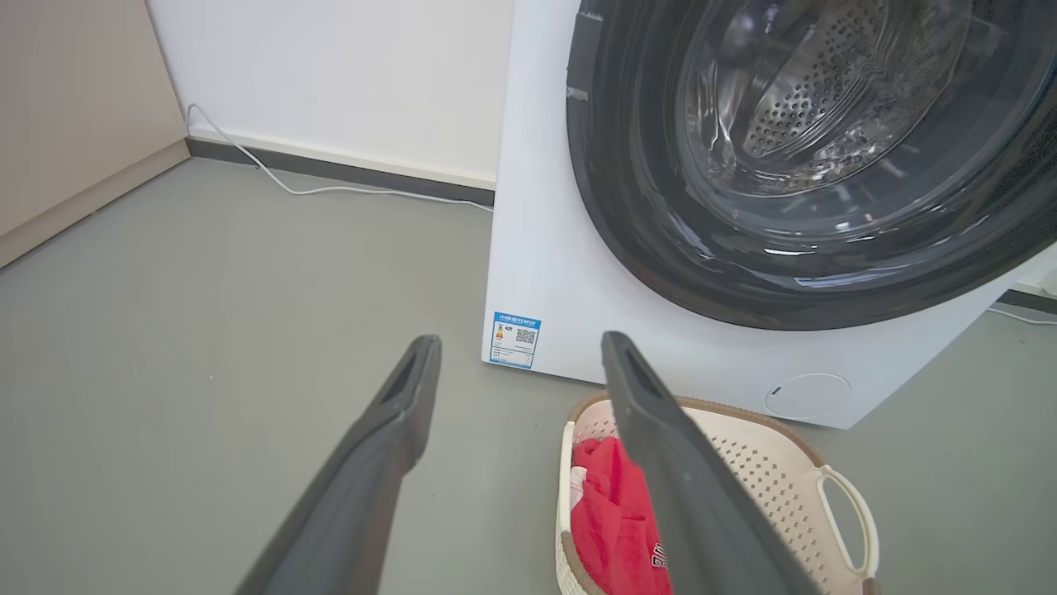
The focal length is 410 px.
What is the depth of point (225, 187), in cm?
98.4
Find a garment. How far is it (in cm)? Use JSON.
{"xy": [614, 523], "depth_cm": 38.7}
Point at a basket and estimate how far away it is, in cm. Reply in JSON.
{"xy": [783, 472], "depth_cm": 46.2}
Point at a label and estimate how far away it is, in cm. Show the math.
Location: (515, 329)
Opposite edges: (492, 337), (535, 345)
Span in pixels = √((535 - 492)² + (345 - 337)²) = 44 px
Real span ≈ 6.4 cm
Depth = focal length × real span / span in pixels = 410 × 6.4 / 44 = 59.6 cm
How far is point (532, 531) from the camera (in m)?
0.478
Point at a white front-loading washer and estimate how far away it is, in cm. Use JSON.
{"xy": [776, 207], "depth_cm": 42.3}
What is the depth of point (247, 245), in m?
0.825
